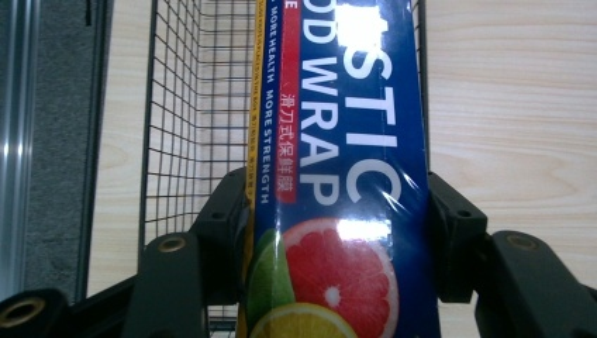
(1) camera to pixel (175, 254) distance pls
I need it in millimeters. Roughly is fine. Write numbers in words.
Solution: sixty-five millimetres
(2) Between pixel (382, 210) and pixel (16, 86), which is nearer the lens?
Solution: pixel (382, 210)
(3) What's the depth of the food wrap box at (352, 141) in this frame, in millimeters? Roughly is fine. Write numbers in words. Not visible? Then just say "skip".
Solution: eighty-five millimetres
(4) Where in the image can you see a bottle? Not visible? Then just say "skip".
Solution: skip
